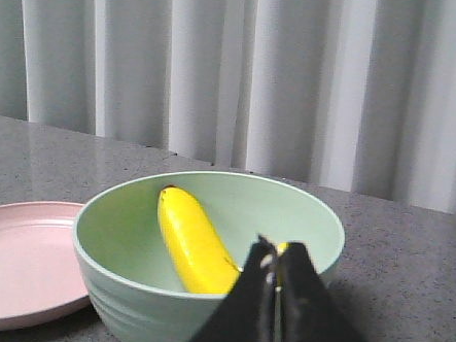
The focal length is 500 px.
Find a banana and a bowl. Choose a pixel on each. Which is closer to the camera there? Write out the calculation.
Banana: at (206, 267), depth: about 37.3 cm
Bowl: at (139, 298), depth: about 29.7 cm
Compare the depths: 29.7 < 37.3
Answer: bowl
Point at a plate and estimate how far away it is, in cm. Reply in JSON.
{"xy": [13, 267], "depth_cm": 45.2}
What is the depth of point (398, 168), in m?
0.71
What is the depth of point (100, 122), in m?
0.85
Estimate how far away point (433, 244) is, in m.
0.58
